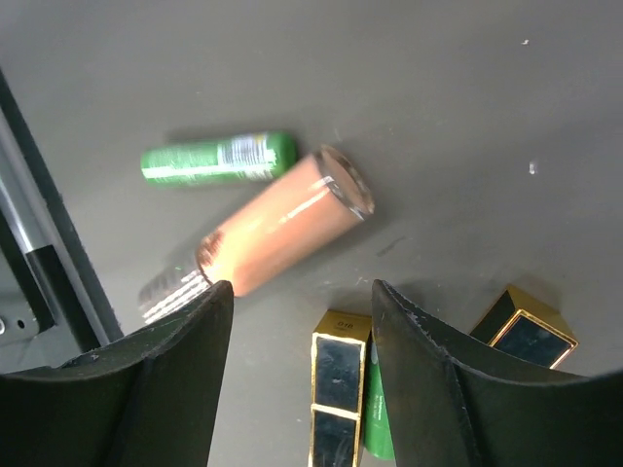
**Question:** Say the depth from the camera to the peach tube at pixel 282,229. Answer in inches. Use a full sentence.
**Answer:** By my estimate, the peach tube at pixel 282,229 is 5.7 inches from the camera.

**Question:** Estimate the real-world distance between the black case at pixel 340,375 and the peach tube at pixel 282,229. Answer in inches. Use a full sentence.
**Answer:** Between the black case at pixel 340,375 and the peach tube at pixel 282,229, the distance is 2.6 inches.

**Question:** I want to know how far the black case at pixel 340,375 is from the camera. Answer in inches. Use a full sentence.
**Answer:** The black case at pixel 340,375 is at a depth of 6.3 inches.

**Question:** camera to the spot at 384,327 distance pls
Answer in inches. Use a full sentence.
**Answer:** The range from the camera to the spot at 384,327 is 4.9 inches.

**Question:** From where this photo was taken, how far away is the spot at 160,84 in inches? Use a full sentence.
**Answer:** From where the picture was taken, the spot at 160,84 is about 6.9 inches away.

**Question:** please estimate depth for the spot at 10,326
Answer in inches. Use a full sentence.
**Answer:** The spot at 10,326 appears at a camera distance of 9.4 inches.

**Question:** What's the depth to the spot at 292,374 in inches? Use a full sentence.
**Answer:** From the viewpoint of this photo, the spot at 292,374 is 7.7 inches away.

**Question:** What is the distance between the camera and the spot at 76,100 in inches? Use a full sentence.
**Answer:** The distance between the lens and the spot at 76,100 is 7.6 inches.

